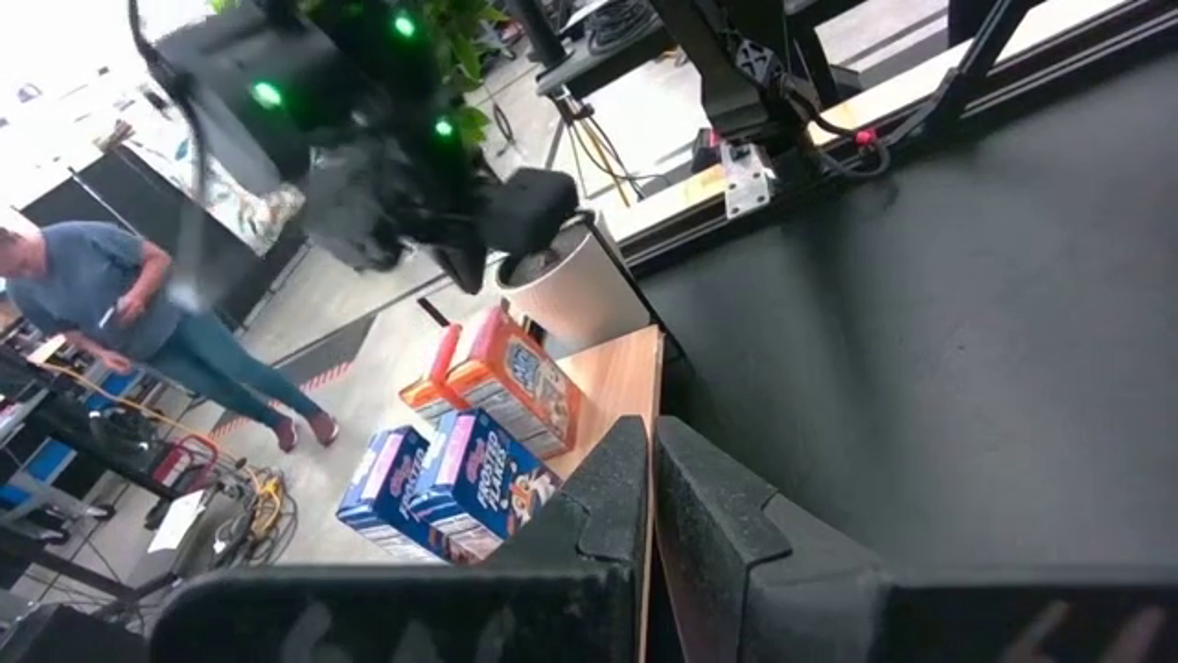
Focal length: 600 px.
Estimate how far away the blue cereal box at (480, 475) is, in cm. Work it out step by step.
Real size ≈ 7.9 cm
Endpoints: (434, 527), (513, 439)
Apparent size = √((513 - 434)² + (527 - 439)²) = 118 px
Distance = focal length × real size / apparent size = 600 × 7.9 / 118 = 40.2 cm
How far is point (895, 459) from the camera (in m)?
0.398
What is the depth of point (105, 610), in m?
2.643
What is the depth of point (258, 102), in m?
0.260
